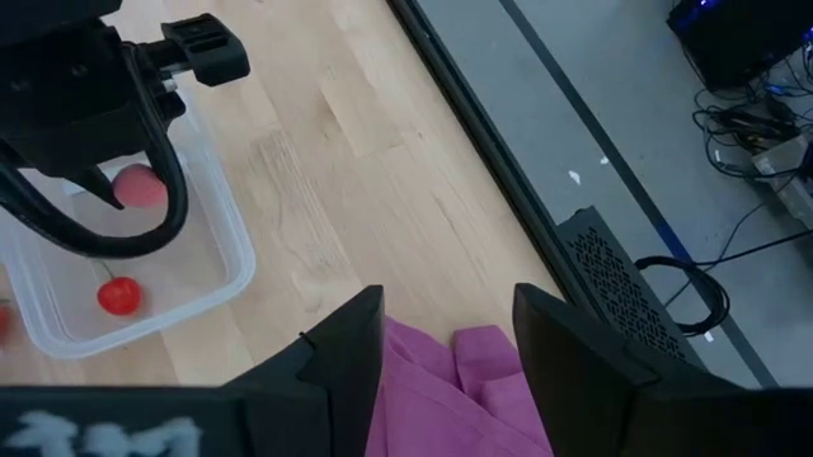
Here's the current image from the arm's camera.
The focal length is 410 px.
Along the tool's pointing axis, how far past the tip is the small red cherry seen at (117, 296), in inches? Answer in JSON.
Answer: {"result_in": 5.3}
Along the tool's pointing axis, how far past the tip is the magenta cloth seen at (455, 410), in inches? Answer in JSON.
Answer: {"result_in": 4.7}
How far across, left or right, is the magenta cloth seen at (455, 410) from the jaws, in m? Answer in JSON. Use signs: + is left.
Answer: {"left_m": -0.020}
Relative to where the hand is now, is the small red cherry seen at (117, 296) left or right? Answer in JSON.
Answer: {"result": "left"}
